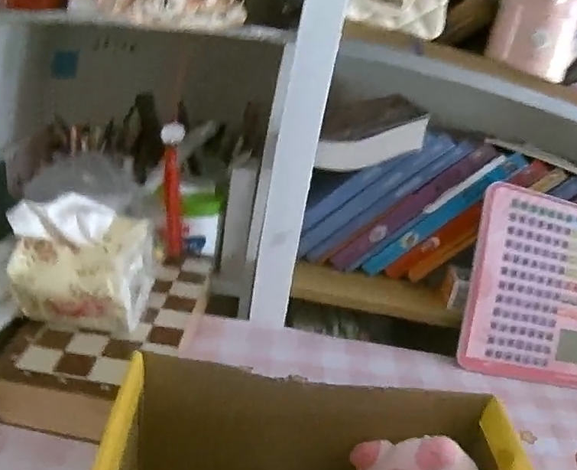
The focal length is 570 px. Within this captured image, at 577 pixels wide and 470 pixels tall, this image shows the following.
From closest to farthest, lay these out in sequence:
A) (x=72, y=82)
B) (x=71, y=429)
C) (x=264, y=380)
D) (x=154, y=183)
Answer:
(x=264, y=380), (x=71, y=429), (x=154, y=183), (x=72, y=82)

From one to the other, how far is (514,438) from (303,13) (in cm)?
41.5

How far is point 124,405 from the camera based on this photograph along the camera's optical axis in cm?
29.3

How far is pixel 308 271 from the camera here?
0.689m

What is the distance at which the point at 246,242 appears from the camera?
68.8cm

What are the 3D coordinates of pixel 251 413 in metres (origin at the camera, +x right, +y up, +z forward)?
(-0.025, -0.113, 0.353)

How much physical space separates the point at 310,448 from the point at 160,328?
0.199 m

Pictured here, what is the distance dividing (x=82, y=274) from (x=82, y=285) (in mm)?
14

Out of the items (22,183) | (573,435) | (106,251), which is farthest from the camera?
(22,183)

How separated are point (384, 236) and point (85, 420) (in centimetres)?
41.9

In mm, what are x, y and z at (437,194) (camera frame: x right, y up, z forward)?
(177, 52, 670)

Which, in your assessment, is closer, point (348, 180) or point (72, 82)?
point (348, 180)

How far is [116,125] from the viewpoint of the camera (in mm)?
806

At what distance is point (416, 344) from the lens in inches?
27.24

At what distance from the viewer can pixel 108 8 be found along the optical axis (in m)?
0.505

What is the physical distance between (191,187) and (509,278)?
1.284ft

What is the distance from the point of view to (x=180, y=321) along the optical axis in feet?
1.704

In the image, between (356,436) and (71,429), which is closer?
(356,436)

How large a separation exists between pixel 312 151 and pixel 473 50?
0.224 metres

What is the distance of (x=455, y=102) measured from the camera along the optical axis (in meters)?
0.808

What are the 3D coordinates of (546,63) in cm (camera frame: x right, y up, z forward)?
(25.6, 18.7, 52.8)

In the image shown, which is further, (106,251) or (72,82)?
(72,82)

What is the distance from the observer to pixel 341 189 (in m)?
0.677
